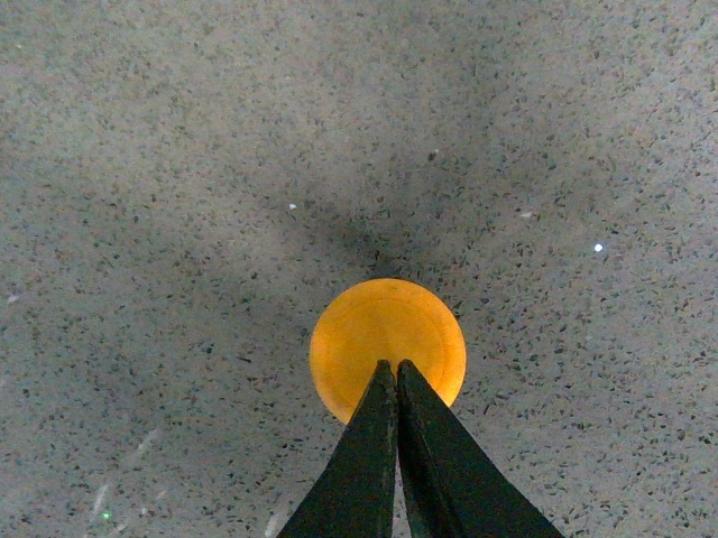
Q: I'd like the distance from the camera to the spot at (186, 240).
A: 18.8 cm
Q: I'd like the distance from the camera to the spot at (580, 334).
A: 16.8 cm
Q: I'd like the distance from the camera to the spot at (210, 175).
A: 19.2 cm
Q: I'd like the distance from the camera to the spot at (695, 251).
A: 16.9 cm
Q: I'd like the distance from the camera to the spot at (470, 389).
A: 16.8 cm
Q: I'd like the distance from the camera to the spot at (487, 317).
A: 17.2 cm
